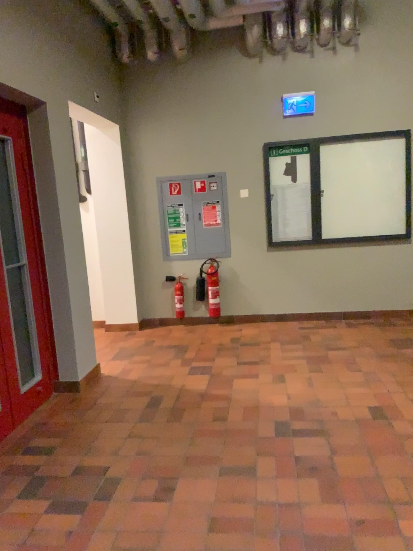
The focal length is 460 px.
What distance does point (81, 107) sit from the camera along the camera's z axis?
4.06 metres

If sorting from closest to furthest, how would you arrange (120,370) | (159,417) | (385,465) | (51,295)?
(385,465), (159,417), (51,295), (120,370)

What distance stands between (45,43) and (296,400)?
10.2 feet

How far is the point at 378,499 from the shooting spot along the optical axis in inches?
83.4

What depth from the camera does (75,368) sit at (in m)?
3.71

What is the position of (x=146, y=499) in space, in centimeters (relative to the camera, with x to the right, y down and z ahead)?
(-29, 111, 222)

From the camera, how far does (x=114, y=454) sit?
2641 millimetres

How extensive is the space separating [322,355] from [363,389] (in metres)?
0.78

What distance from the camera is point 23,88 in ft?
9.74

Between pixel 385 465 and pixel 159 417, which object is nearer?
pixel 385 465

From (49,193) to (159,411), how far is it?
5.80ft

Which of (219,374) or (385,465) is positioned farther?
(219,374)

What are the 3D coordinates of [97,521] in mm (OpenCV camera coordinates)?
(-497, 1147, 2094)

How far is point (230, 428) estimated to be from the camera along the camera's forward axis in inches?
112

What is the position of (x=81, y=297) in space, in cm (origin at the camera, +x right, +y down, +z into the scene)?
(-102, 23, 379)

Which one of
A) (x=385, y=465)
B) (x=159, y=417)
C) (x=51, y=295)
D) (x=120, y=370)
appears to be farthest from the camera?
(x=120, y=370)

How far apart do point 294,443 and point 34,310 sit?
211 cm

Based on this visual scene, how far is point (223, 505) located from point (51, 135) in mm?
2703

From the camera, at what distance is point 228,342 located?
4.63 m

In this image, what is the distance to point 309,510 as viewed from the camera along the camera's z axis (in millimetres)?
2068

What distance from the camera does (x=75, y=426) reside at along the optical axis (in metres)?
3.00

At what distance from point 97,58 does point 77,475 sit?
3716 millimetres
